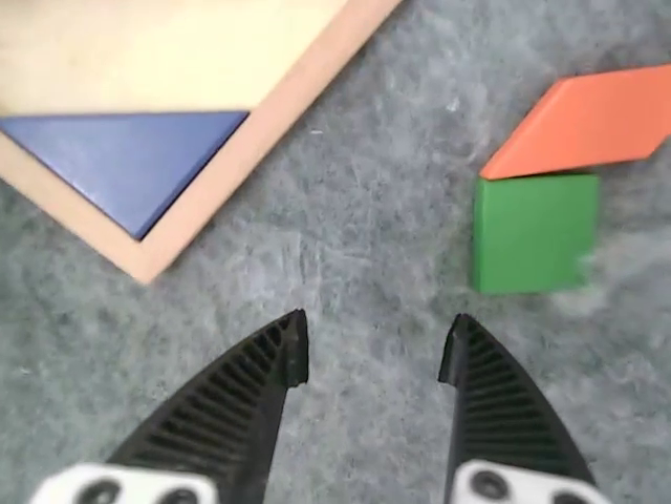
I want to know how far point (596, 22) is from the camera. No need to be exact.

I'd say 136 mm.

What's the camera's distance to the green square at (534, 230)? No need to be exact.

I'd say 142 mm.

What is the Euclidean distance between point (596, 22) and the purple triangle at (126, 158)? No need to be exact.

They're about 138 mm apart.

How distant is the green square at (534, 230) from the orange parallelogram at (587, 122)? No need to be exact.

Looks like 33 mm.

